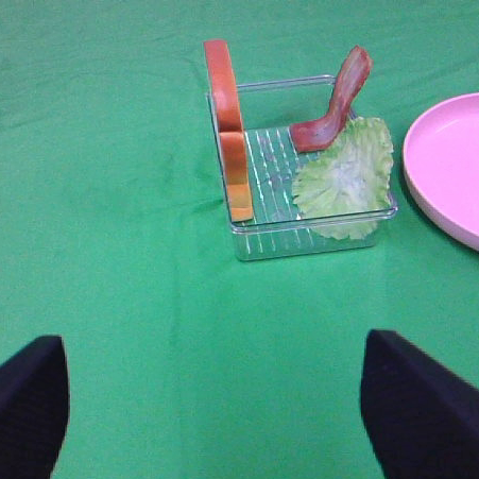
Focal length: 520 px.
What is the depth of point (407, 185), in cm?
49.2
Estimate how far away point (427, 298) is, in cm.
41.3
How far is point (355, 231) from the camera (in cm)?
42.9
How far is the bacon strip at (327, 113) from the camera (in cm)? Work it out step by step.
Actual span: about 10.8 cm
Edge pixels: (298, 151), (370, 59)
Apparent span = sqrt((370 - 298)^2 + (151 - 59)^2) = 117 px
Distance = focal length * actual span / apparent span = 520 * 10.8 / 117 = 48.0 cm
